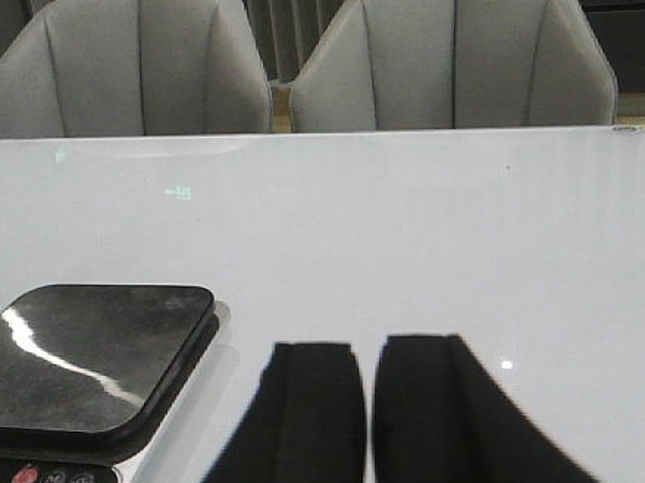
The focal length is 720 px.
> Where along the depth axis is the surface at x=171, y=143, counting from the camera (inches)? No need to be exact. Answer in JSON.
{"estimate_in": 36}
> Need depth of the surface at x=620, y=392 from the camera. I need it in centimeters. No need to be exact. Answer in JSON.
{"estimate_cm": 41}
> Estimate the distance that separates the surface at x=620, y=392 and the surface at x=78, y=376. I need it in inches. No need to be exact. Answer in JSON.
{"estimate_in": 12}
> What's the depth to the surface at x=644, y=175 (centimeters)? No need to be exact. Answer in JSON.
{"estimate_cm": 70}
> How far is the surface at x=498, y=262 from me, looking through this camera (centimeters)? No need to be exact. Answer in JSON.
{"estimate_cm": 57}
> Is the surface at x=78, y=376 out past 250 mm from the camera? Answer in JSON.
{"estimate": true}
